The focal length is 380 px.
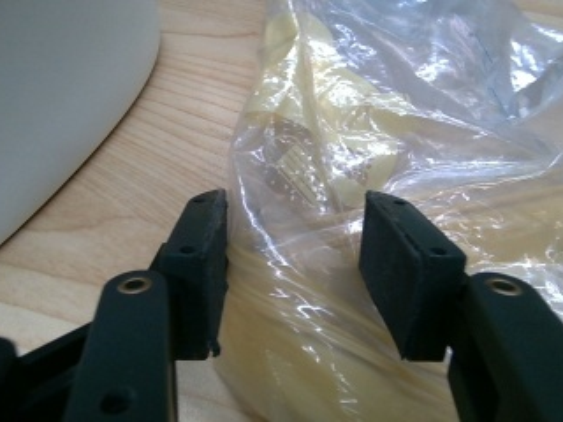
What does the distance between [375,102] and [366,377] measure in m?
0.078

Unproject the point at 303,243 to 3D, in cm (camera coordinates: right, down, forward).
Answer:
(0.6, 0.8, 9.8)

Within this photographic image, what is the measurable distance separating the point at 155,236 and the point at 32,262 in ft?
0.130

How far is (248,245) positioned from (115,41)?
0.084 metres

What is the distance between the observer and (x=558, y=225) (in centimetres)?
10.0

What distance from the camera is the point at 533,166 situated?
0.347ft

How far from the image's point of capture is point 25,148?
0.352 feet

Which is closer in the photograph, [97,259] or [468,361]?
[468,361]

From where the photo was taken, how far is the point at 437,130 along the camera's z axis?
0.112m

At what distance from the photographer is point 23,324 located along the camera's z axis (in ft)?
0.352

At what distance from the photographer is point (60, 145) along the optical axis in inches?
4.64

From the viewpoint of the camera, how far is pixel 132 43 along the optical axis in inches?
5.22

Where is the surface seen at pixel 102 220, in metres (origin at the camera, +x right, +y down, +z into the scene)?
(-0.059, 0.003, 0.123)

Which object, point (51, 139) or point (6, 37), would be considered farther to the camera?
point (51, 139)

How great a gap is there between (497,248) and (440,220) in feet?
0.048

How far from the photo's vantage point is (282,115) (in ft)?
0.399

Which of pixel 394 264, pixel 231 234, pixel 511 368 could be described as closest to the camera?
pixel 511 368
